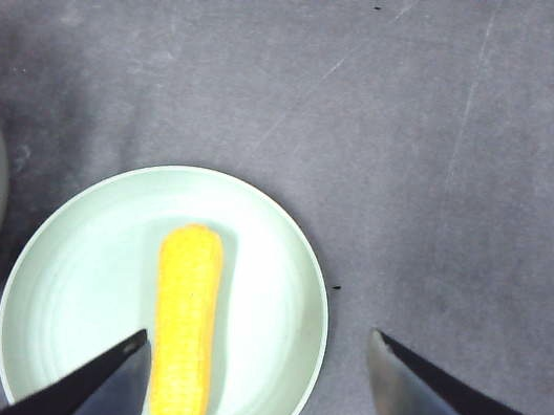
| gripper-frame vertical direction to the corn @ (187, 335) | down |
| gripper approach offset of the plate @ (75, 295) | 16.7cm |
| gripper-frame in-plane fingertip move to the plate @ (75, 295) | 12.2cm to the left, then 6.9cm down |
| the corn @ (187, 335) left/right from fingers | 4.2cm to the left |
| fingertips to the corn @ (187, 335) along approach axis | 12.0cm |
